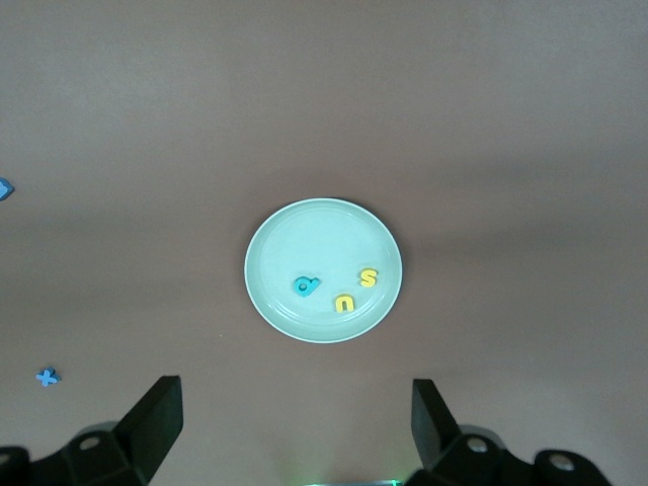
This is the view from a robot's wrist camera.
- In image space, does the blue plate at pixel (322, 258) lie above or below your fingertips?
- In the picture, the blue plate at pixel (322, 258) is above the fingertips.
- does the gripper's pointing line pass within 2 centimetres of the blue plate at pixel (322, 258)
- Yes
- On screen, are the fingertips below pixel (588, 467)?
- No.
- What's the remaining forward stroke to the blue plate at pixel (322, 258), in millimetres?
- The blue plate at pixel (322, 258): 347 millimetres.
